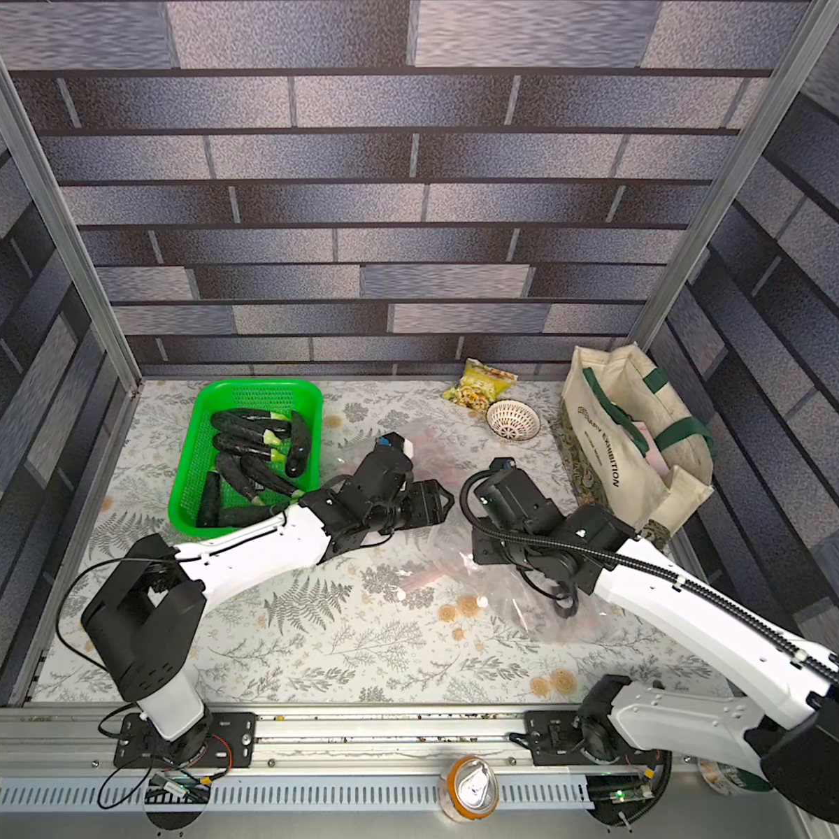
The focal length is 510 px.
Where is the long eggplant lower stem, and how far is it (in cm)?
(236, 446), 105.6 cm
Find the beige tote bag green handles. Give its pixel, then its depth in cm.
(647, 452), 82.5 cm
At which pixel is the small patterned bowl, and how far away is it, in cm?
(511, 418), 113.3 cm
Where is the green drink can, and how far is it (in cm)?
(725, 778), 68.0 cm
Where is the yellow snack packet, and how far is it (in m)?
(479, 385), 1.162 m
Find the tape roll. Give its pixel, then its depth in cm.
(470, 785), 62.4 cm
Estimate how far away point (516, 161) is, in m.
0.896
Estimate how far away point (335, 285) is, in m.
1.082
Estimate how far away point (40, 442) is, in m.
0.905
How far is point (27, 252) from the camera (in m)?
0.873
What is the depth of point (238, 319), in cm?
114.4
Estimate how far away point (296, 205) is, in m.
0.946
